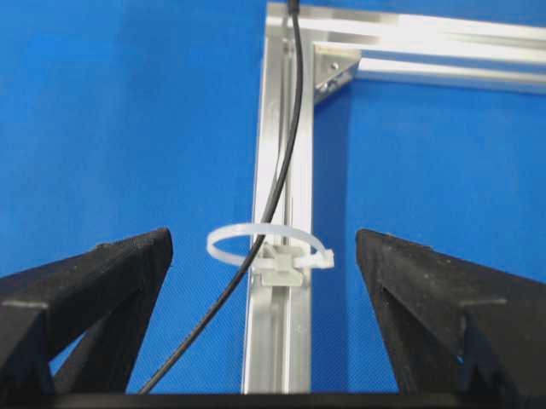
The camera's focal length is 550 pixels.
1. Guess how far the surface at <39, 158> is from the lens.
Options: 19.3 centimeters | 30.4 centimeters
30.4 centimeters
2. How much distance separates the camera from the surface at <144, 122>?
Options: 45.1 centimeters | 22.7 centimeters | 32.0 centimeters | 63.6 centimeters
32.0 centimeters
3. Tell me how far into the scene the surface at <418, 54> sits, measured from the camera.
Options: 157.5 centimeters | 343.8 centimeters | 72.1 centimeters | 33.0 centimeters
33.0 centimeters
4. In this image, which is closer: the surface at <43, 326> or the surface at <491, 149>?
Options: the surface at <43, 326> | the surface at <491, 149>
the surface at <43, 326>
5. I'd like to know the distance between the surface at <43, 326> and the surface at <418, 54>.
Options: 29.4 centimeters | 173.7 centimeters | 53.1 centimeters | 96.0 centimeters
29.4 centimeters
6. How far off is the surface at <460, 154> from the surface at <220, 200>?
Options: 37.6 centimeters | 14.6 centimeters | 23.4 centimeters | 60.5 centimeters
14.6 centimeters
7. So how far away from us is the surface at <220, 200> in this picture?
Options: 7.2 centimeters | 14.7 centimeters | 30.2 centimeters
30.2 centimeters
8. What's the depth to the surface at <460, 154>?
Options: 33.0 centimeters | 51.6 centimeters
33.0 centimeters
